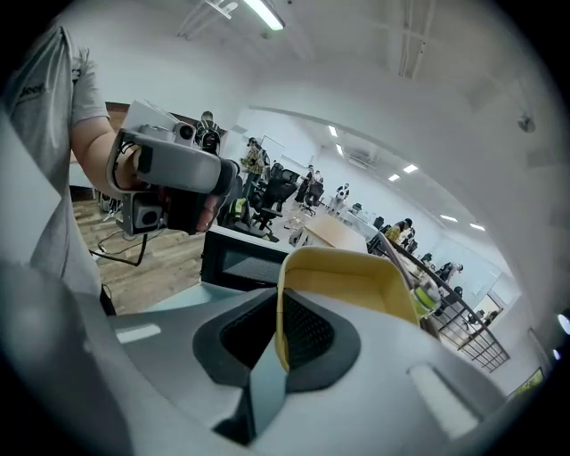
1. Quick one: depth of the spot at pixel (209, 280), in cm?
44.0 cm.
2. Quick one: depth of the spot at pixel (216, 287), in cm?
46.2 cm.
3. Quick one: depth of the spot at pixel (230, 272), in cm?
43.9 cm.
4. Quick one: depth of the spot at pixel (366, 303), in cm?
14.5 cm.
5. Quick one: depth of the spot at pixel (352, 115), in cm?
160.0 cm.
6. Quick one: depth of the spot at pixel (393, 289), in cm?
14.2 cm.
